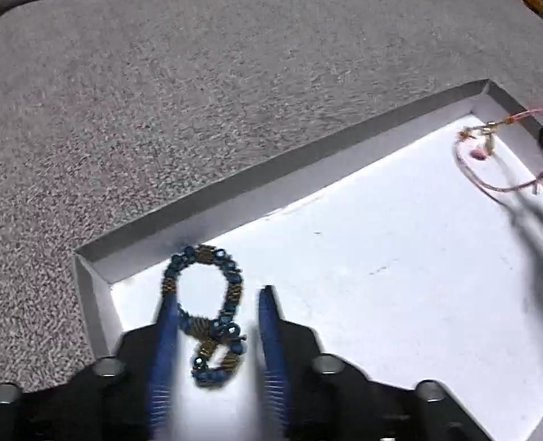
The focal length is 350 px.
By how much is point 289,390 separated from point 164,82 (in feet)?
0.744

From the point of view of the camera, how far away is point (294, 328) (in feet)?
0.336

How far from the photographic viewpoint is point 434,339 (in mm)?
148

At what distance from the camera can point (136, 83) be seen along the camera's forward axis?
23.2 centimetres

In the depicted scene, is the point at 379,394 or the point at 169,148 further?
the point at 169,148

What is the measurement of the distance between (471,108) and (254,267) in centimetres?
20.4

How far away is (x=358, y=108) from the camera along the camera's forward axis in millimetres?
229

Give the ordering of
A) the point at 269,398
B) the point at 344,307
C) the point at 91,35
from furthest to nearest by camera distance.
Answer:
the point at 91,35 → the point at 344,307 → the point at 269,398

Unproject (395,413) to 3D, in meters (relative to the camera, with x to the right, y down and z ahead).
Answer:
(0.032, 0.047, 0.073)

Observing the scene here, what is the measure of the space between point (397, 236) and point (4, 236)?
0.217 m

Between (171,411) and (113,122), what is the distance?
17.9 cm

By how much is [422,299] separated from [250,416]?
9.7cm

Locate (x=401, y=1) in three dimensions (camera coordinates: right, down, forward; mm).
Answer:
(180, -279, 365)

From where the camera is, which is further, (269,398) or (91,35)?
(91,35)

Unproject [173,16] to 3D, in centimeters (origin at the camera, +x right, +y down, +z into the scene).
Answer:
(-9.2, -20.6, 29.6)

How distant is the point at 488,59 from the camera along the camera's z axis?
309 mm

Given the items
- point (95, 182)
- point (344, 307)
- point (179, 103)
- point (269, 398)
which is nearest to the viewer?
point (269, 398)

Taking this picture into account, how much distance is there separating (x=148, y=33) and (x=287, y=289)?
0.264 metres

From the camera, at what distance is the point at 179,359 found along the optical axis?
13.6 centimetres

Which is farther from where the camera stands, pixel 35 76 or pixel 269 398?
pixel 35 76

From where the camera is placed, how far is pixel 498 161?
8.31 inches

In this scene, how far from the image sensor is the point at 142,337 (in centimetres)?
9.2

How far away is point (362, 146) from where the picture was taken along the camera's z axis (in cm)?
18.3
